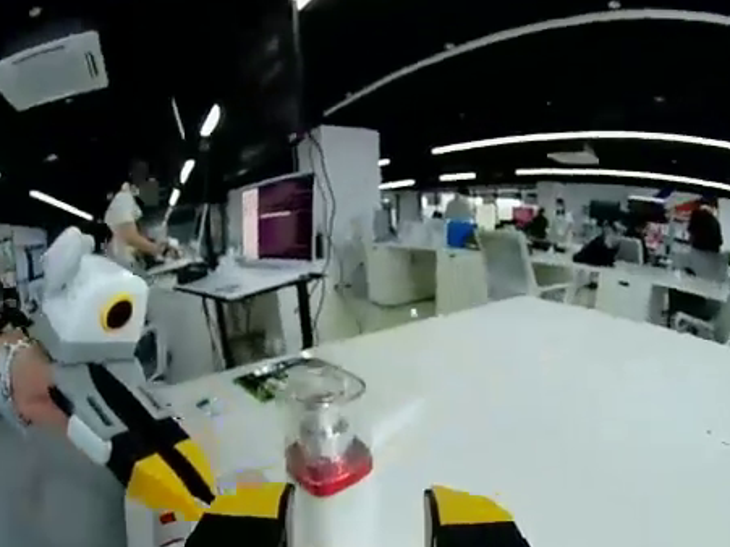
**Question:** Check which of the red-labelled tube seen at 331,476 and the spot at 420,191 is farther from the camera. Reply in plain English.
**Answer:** The spot at 420,191 is the more distant one.

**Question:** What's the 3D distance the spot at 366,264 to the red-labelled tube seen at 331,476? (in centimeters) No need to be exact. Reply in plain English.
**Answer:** Estimated: 382 cm.

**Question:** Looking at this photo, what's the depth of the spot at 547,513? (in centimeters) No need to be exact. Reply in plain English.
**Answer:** It's roughly 21 cm from the lens.

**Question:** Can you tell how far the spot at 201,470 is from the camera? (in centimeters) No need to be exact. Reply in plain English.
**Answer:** Roughly 17 cm.

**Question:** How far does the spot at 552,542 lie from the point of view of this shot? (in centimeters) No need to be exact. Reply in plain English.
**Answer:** It's 18 cm away.

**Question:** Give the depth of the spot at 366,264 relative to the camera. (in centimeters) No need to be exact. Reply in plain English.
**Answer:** 395 cm from the camera.

